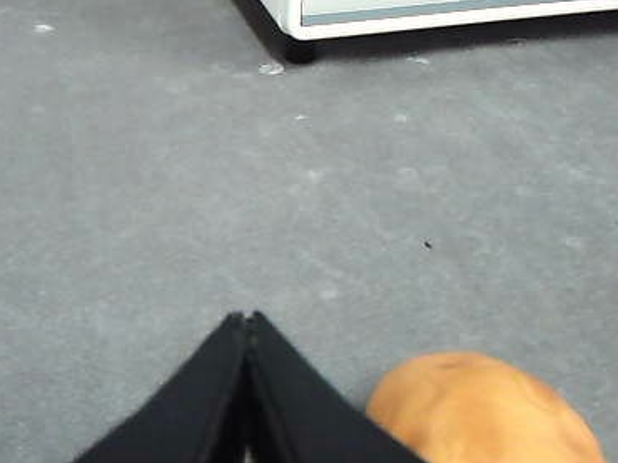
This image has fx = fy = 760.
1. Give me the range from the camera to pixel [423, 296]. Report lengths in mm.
About 308 mm
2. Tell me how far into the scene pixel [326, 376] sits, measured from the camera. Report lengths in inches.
About 11 in
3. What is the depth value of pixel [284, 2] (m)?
About 0.41 m
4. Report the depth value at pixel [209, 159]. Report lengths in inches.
About 15 in
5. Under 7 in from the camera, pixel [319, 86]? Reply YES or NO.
NO
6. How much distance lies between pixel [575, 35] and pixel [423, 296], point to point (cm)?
About 29 cm
